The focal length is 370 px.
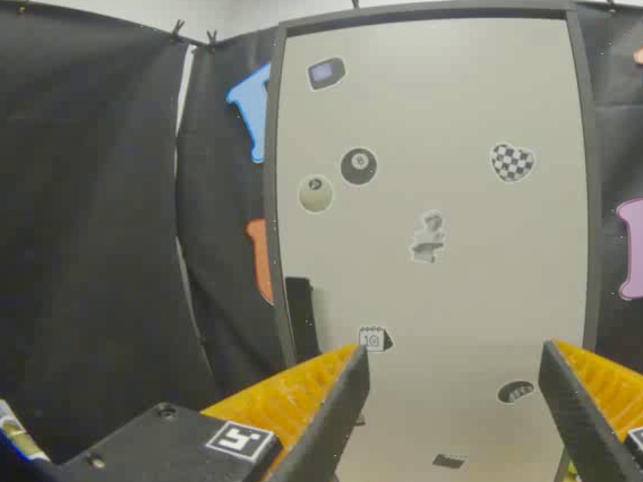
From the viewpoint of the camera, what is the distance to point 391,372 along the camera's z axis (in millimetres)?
420

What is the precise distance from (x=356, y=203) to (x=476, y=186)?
0.133 meters

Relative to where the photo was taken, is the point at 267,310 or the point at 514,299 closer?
the point at 514,299

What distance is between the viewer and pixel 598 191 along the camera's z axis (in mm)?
298

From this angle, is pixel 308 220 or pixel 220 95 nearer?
pixel 308 220

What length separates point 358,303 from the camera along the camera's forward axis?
42.2 cm

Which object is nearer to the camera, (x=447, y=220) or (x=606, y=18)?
(x=447, y=220)

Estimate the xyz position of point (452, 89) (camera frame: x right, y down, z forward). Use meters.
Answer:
(0.132, -0.188, 0.352)

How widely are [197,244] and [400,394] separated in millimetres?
895

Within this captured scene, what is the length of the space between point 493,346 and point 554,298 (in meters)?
0.094

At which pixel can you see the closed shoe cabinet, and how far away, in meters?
(433, 247), 0.380 meters

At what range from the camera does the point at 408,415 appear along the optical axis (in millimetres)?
422

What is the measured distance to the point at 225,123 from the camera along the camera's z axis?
1.092 m

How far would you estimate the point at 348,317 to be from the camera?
0.430 metres

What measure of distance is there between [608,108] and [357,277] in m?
0.800

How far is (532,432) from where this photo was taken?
0.360m

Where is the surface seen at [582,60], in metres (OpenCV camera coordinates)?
(0.268, -0.230, 0.284)

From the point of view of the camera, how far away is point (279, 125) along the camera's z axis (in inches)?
17.42
